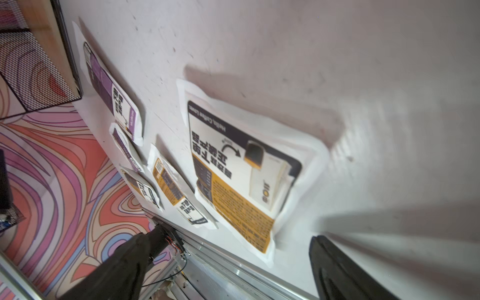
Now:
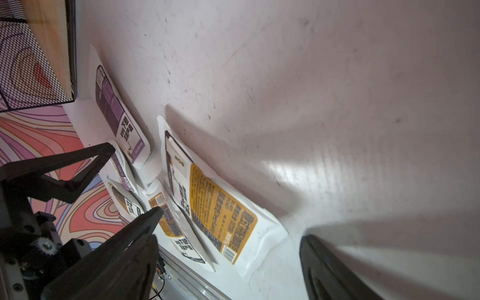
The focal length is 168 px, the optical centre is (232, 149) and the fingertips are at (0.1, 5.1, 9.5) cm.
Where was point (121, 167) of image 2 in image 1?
[126, 148]
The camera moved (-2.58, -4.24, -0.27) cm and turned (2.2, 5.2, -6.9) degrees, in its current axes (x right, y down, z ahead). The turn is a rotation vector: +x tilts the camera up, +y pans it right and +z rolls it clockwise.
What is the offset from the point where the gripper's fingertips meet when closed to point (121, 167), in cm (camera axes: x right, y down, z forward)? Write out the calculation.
Same point in image 1: (126, 148)
Lens distortion: small
With the camera's turn undone = (126, 148) rotated by (-2.2, -5.2, 6.9) degrees = (104, 140)
Shift in y = 140 − 167 = -27 px
Pixels from centre = 140 − 149 = -9 px
Depth = (focal length × move down − pixels from centre × move ahead) / shift = (168 × (-4.24) − (-9) × (-0.27)) / (-27) = (-712.32 − 2.43) / (-27) = -714.75 / (-27) = 26.5 cm
Right of the camera = (x − centre x) × depth / focal length = (121 − 232) × 26.5 / 168 = -17.5 cm
Down from the camera = (y − centre y) × depth / focal length = (167 − 149) × 26.5 / 168 = 2.8 cm
Offset = (right, down, depth) − fingertips = (-17.5, 2.8, 26.5) − (0.1, 5.1, 9.5) = (-17.6, -2.3, 17.0) cm
Between the fingers? no
